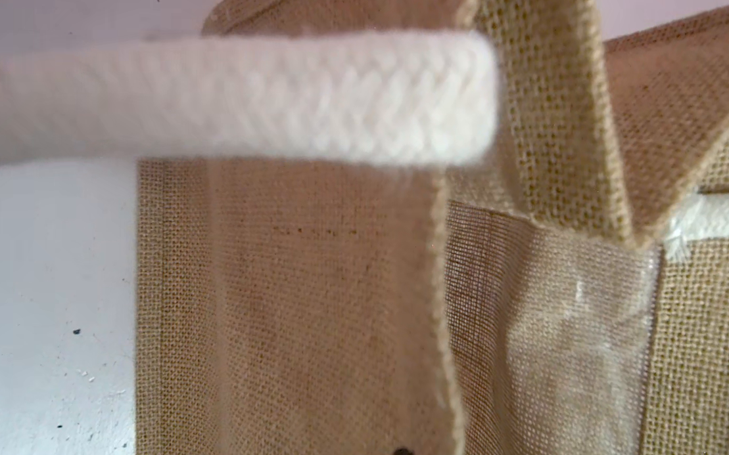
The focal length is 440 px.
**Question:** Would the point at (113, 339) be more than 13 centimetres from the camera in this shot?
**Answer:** yes

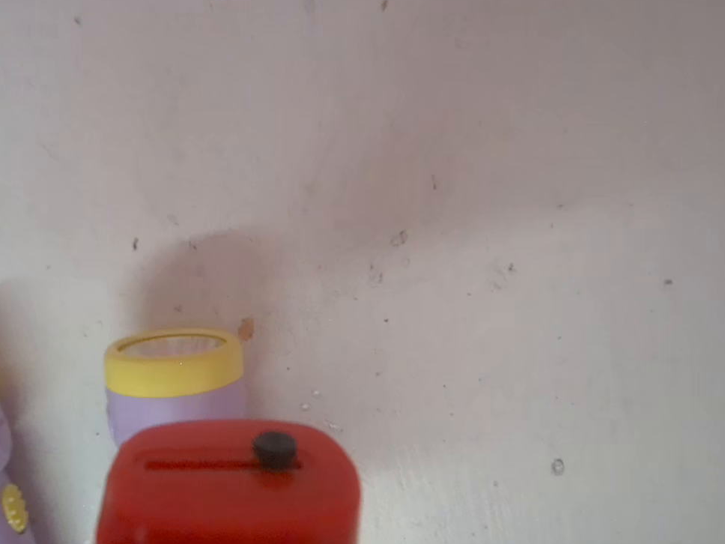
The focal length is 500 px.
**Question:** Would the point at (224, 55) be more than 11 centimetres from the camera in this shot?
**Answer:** yes

